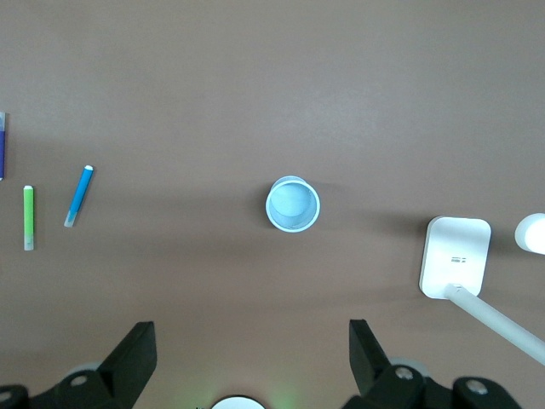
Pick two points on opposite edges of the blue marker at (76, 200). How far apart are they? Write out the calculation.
Physical span ≈ 13.7 cm
Edge pixels: (67, 227), (90, 165)
Apparent span = sqrt((90 - 67)^2 + (227 - 165)^2) = 66 px
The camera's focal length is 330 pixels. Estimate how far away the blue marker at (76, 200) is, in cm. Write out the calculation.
Depth = focal length * physical span / apparent span = 330 * 13.7 / 66 = 68.5 cm
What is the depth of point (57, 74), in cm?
61.8
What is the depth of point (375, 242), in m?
0.662
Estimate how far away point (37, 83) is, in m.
0.621
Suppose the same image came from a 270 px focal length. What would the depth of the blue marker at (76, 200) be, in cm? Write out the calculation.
Depth = focal length * physical span / apparent span = 270 * 13.7 / 66 = 56.0 cm
